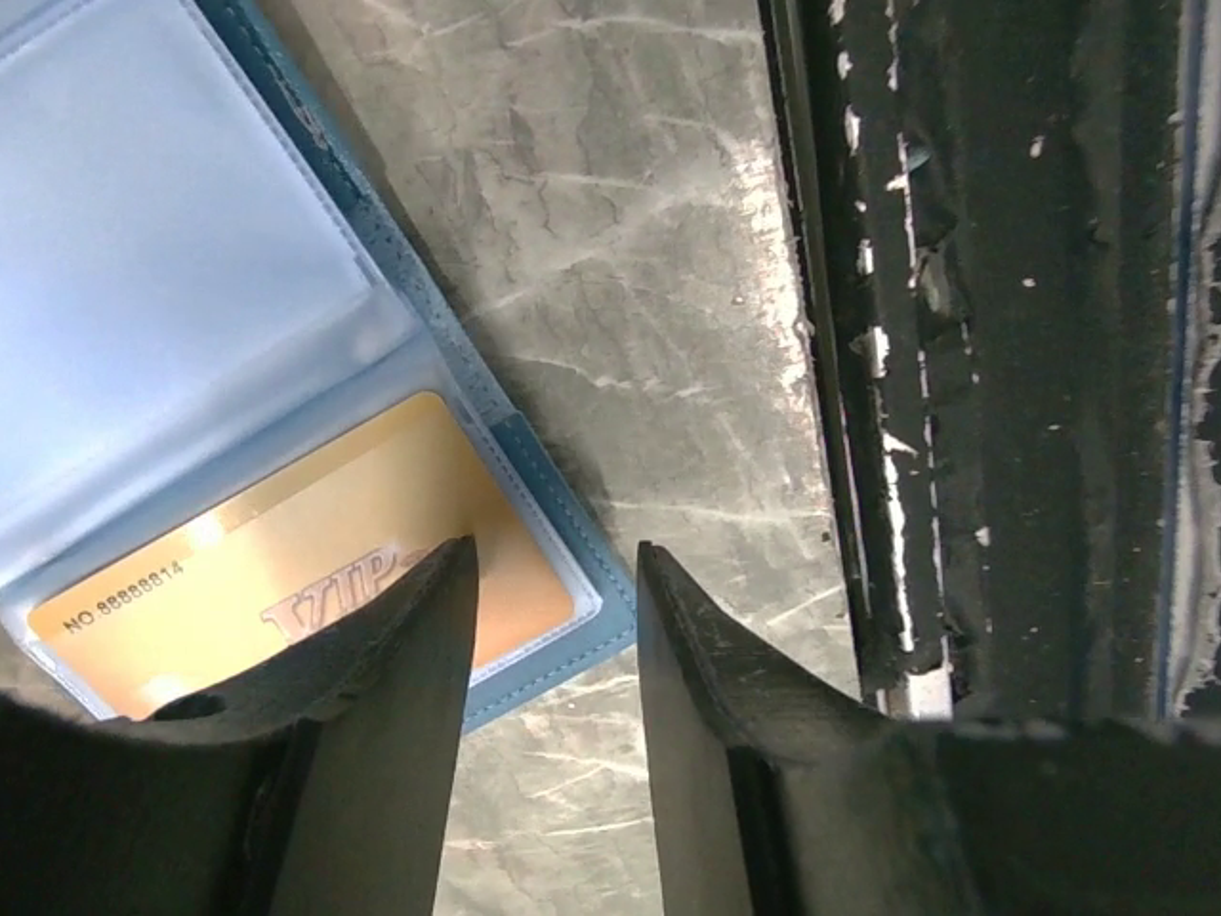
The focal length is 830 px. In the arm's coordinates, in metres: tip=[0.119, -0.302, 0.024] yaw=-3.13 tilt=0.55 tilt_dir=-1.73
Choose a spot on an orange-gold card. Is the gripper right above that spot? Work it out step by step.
Orange-gold card: at (285, 558)
Spot straight below the gripper: (552, 538)
Offset right in the picture ≈ -0.049 m
Offset up in the picture ≈ 0.000 m
Picture right, in the arm's axes = (cos(yaw), sin(yaw)) = (cos(-3.13), sin(-3.13)) = (-1.000, -0.012)
Picture up, in the arm's axes = (-sin(yaw), cos(yaw)) = (0.012, -1.000)
Move = offset right × picture right + offset up × picture up = -0.049 × (-1.000, -0.012) + 0.000 × (0.012, -1.000) = (0.049, 0.001) m
New position = tip + move = (0.119, -0.302) + (0.049, 0.001) = (0.168, -0.301) m
Length of the move = √(0.049² + 0.001²) = 0.049 m
Lined up (within 0.02 m)? 0.049 ≥ 0.02, so no
